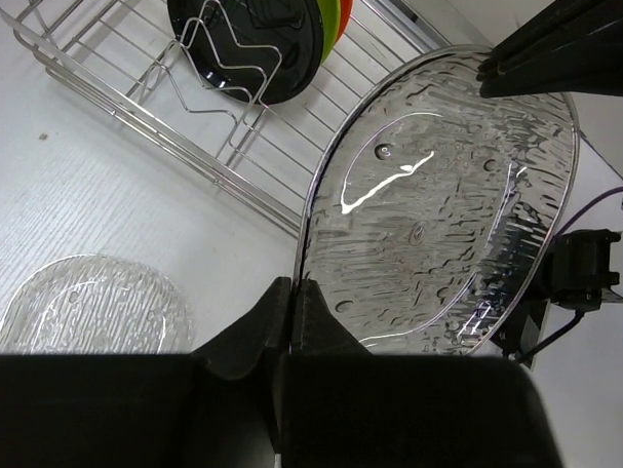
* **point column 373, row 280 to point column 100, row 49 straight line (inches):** 14.6
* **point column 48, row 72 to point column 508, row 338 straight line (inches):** 23.6
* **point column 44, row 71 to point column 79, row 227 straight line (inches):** 5.8
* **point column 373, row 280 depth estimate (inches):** 6.7
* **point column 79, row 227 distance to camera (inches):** 14.0
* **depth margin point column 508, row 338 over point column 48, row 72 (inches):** 6.6
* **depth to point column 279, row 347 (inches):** 3.3
